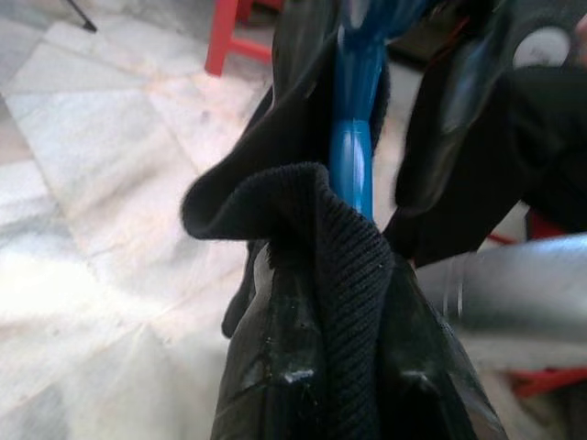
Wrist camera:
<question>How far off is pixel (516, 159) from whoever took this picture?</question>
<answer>54.0 cm.</answer>
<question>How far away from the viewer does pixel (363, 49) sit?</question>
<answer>8.6 cm.</answer>
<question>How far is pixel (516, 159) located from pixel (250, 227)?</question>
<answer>57.1 cm.</answer>
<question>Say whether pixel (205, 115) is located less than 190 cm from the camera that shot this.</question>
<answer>Yes.</answer>
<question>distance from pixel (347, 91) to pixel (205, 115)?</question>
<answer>99.7 cm.</answer>
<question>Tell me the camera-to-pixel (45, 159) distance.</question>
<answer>84.4 cm.</answer>
